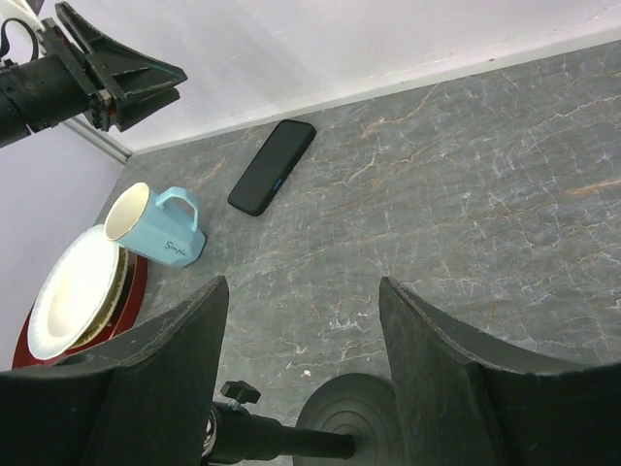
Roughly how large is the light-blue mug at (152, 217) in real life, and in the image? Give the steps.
True span ≈ 12.6 cm
Edge pixels: (116, 201), (205, 241)
Span in the image = √((205 - 116)² + (241 - 201)²) = 98 px
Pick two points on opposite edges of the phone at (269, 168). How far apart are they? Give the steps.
True span ≈ 15.0 cm
Edge pixels: (241, 210), (301, 122)
Span in the image = √((301 - 241)² + (210 - 122)²) = 107 px
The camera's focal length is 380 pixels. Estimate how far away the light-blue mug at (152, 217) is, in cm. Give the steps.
Distance from the camera = focal length · true span / span in the image = 380 · 12.6 / 98 = 48.9 cm
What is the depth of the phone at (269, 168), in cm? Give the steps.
Distance from the camera = focal length · true span / span in the image = 380 · 15.0 / 107 = 53.3 cm
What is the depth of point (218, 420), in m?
0.176
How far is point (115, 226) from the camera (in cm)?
47.2
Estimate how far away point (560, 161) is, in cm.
32.6
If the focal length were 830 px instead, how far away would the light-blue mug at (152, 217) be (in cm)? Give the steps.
Distance from the camera = focal length · true span / span in the image = 830 · 12.6 / 98 = 106.7 cm
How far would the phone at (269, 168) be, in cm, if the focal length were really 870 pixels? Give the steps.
Distance from the camera = focal length · true span / span in the image = 870 · 15.0 / 107 = 122.0 cm
